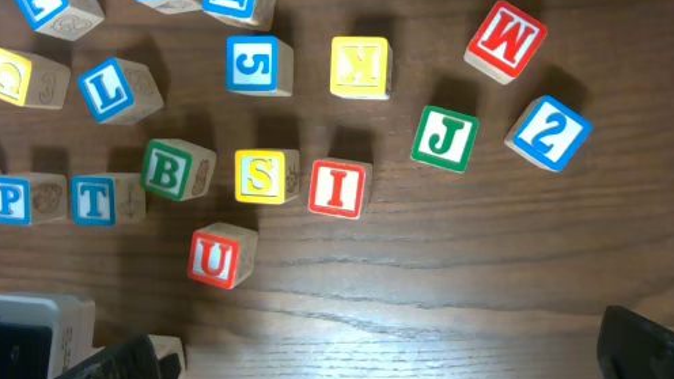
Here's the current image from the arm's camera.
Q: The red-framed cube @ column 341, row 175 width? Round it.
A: 0.03 m
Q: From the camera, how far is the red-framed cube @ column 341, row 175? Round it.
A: 0.25 m
